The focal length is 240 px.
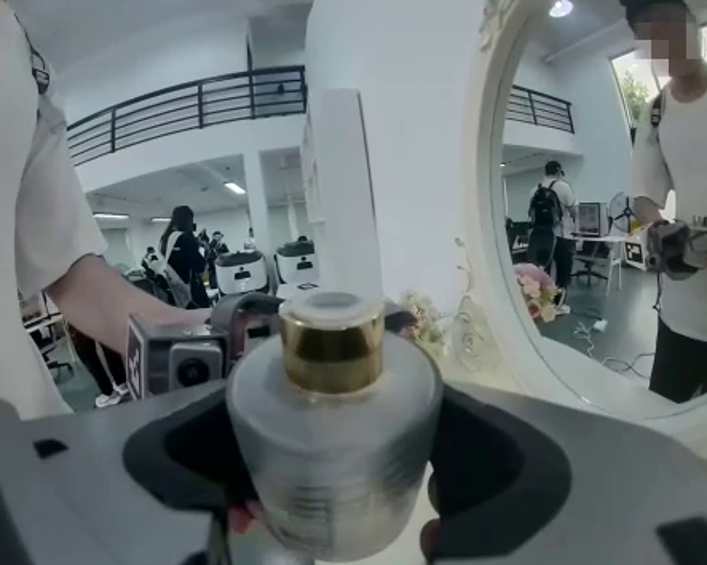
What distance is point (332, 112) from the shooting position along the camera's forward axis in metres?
0.970

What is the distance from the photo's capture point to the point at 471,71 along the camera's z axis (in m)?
0.301

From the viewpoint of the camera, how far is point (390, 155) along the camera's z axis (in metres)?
0.789

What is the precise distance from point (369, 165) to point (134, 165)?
354.2 cm

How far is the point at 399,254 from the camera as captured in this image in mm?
895

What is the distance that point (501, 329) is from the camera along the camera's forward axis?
15.60 inches

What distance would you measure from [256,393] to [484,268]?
0.452 meters

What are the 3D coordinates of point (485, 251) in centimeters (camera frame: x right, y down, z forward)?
(24.4, -5.5, 41.3)

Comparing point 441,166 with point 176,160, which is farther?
point 176,160

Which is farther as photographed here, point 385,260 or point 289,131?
point 289,131

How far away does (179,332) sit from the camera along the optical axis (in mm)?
109

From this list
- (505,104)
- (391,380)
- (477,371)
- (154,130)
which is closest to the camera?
(391,380)

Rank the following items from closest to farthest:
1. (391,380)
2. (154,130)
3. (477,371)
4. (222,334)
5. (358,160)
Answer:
(391,380), (222,334), (477,371), (358,160), (154,130)

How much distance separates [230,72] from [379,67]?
3.438 metres

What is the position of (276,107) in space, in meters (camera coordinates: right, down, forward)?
(-1.061, -2.462, 2.798)

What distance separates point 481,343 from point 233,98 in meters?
3.944

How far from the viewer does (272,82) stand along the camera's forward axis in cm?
269.4

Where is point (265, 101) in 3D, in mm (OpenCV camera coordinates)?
(-1220, -2556, 2737)

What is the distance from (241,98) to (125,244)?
391.8 centimetres

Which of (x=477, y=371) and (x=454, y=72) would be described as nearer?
(x=454, y=72)

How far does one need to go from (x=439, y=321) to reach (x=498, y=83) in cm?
42.2

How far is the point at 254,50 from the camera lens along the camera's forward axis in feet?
9.070

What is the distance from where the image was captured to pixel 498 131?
0.340 meters
